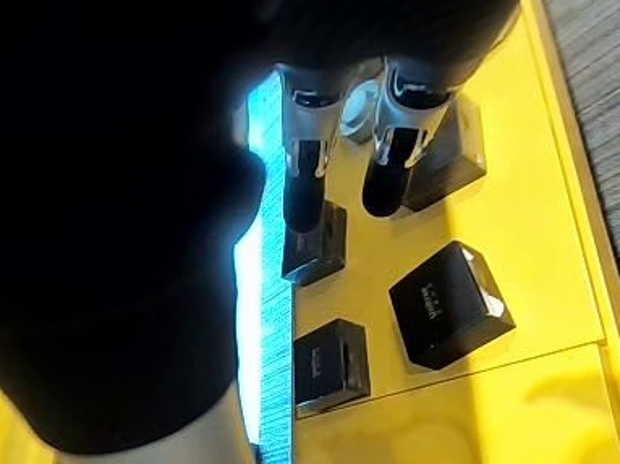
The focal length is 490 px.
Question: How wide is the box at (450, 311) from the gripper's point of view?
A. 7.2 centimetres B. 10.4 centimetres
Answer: B

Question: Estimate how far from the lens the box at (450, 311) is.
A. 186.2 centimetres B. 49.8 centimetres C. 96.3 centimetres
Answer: B

